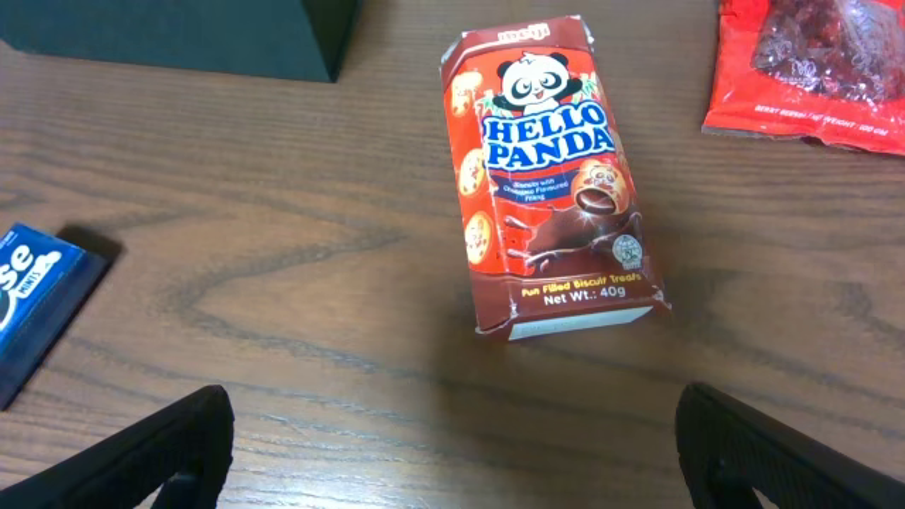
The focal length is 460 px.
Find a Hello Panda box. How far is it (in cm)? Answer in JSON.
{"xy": [550, 178], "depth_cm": 18.6}
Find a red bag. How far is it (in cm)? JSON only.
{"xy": [819, 71], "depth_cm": 21.8}
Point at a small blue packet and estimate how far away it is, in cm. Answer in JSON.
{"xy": [34, 306], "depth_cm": 19.6}
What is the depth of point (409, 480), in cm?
18.5
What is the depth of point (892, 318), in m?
0.203
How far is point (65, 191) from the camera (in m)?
0.242
